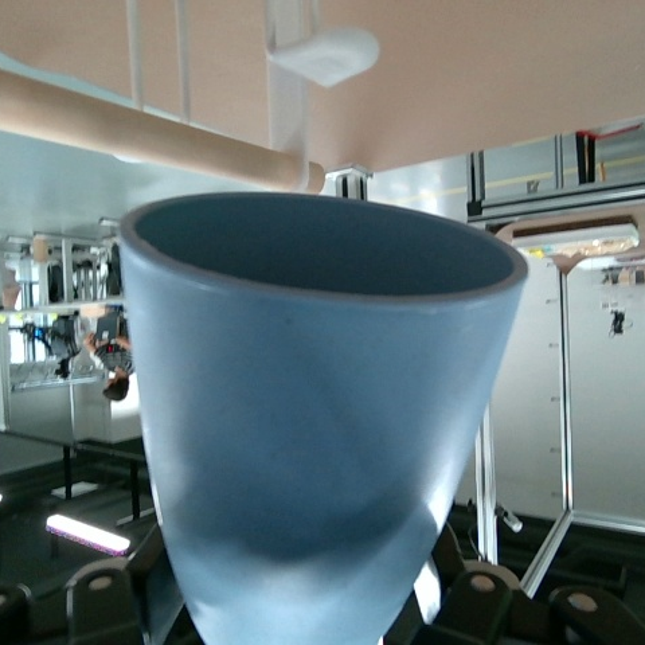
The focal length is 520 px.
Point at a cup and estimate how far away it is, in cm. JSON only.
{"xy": [321, 336], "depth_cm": 7.4}
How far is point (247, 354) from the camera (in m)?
0.077
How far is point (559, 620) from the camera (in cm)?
10.1
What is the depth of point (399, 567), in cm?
10.7
